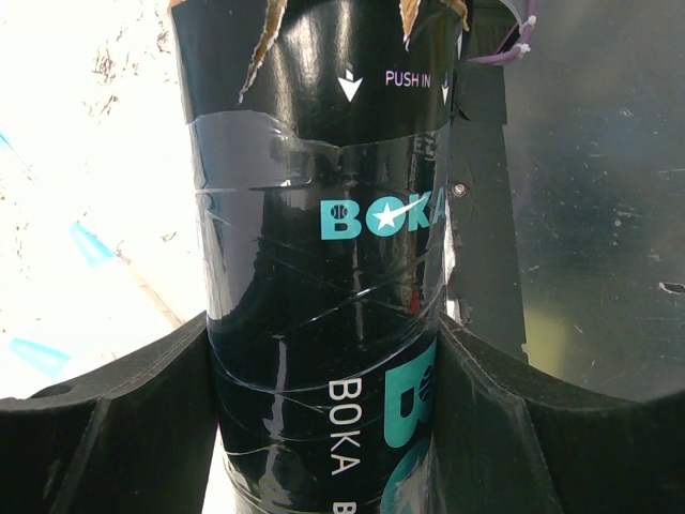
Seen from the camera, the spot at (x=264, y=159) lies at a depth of 3 inches.
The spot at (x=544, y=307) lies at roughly 13 inches from the camera.
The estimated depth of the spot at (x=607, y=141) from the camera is 15 inches.
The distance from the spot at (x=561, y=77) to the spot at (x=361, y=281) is 17 inches.
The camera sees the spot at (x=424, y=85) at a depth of 3 inches.
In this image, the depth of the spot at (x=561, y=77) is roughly 16 inches.
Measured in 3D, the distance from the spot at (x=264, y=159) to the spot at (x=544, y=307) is 12 inches.
